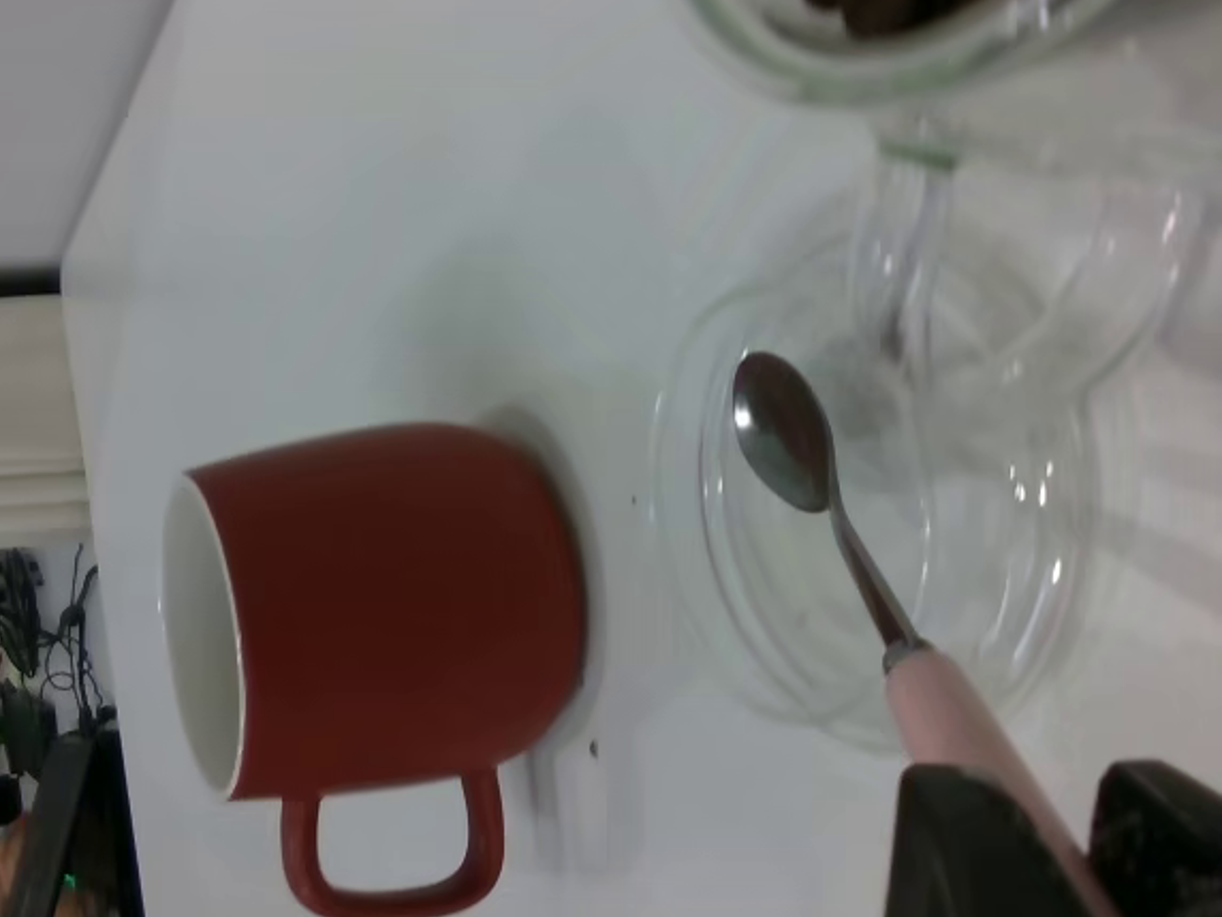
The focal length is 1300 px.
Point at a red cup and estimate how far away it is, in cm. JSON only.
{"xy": [374, 599], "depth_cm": 28.9}
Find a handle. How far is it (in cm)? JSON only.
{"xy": [468, 883], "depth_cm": 33.4}
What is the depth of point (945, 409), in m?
0.214
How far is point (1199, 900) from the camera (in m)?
0.108
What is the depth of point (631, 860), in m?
0.320
